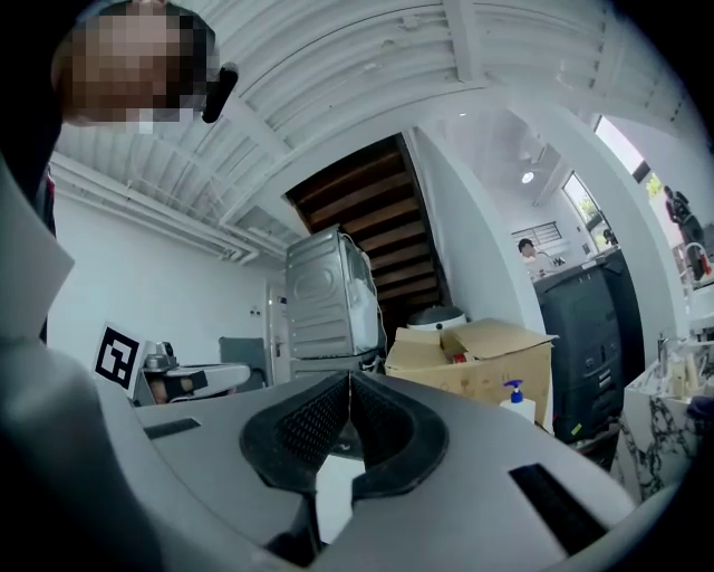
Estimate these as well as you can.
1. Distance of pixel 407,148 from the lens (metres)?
~1.26m
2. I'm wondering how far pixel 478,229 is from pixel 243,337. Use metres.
~2.51m
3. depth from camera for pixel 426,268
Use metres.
~2.04m
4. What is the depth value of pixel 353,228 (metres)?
~1.81m
